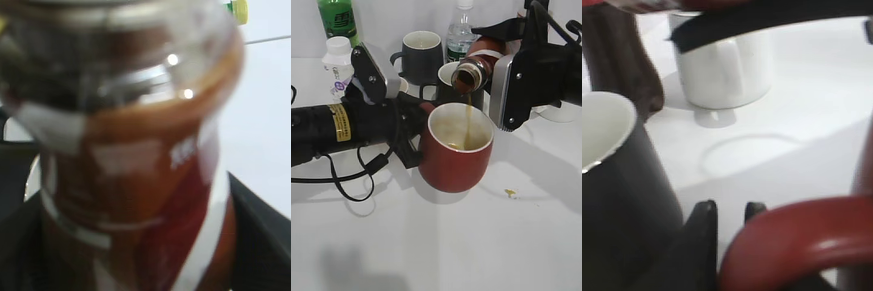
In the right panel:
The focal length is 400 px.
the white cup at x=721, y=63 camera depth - 12.4 in
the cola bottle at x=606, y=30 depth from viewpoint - 12.1 in
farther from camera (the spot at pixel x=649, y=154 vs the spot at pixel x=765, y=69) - the spot at pixel x=765, y=69
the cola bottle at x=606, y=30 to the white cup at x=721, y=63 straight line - 3.7 in
